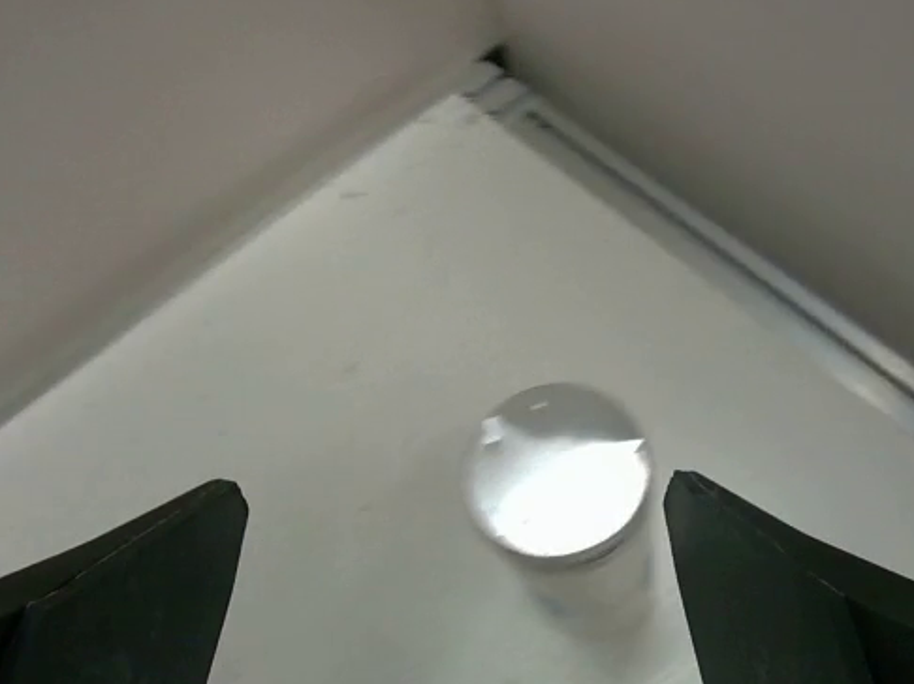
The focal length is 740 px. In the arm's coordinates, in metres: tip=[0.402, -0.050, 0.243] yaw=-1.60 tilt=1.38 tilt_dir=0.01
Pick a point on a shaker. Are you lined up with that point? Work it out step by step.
Shaker: pixel (559, 476)
Where the gripper would land, going straight down: (584, 668)
Error right in the image ≈ 0.013 m, ignoring height (the point only appears left of the landing spot because of the viewpoint)
Error up in the image ≈ 0.032 m
Image right, in the arm's axes = (cos(yaw), sin(yaw)) = (cos(-1.60), sin(-1.60)) = (-0.029, -1.000)
Image up, in the arm's axes = (-sin(yaw), cos(yaw)) = (1.000, -0.029)
Move = error right · image right + error up · image up = 0.013 · (-0.029, -1.000) + 0.032 · (1.000, -0.029) = (0.032, -0.014) m
Target = tip + move = (0.402, -0.050) + (0.032, -0.014) = (0.434, -0.064) m
Length of the move = √(0.032² + (-0.014)²) = 0.035 m
Lined up (within 0.02 m)? 0.035 ≥ 0.02, so no
